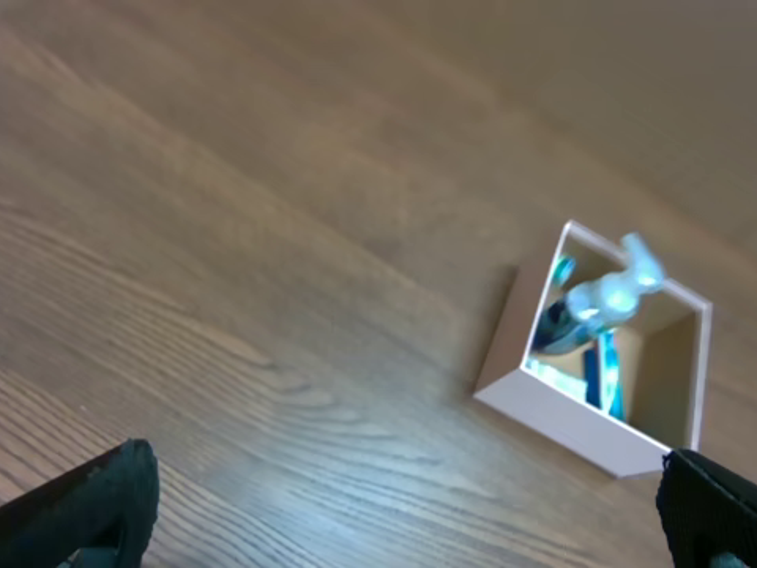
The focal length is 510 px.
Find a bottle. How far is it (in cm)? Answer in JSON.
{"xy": [598, 305], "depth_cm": 48.8}
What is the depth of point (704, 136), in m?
0.69
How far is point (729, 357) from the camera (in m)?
0.68
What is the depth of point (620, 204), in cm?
74.6
